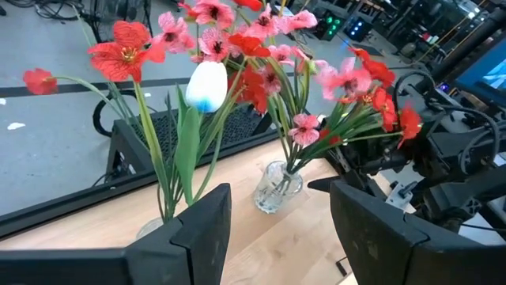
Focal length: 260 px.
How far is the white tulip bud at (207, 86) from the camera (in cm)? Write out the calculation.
Real span: about 4.5 cm
Edge pixels: (199, 110), (217, 63)
Apparent span = sqrt((217 - 199)^2 + (110 - 63)^2) = 50 px
Distance from the camera = focal length * real span / apparent span = 260 * 4.5 / 50 = 23.4 cm
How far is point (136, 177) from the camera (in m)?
0.376
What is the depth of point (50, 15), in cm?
178.4
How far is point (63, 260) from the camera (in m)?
0.035
